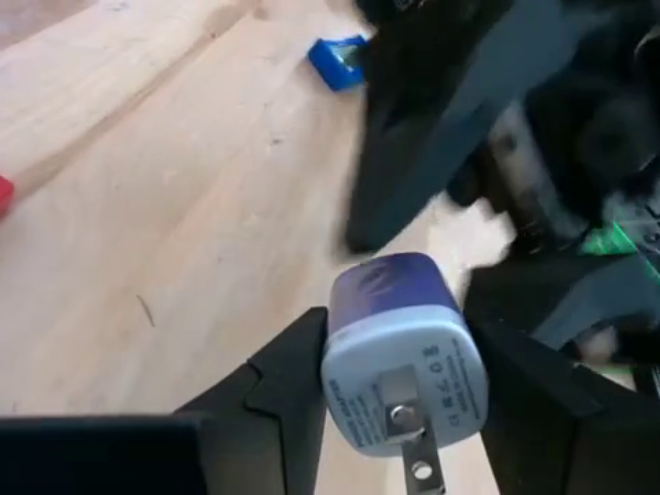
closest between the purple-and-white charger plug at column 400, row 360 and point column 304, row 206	the purple-and-white charger plug at column 400, row 360
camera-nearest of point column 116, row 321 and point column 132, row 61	point column 116, row 321
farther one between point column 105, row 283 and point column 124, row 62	point column 124, row 62
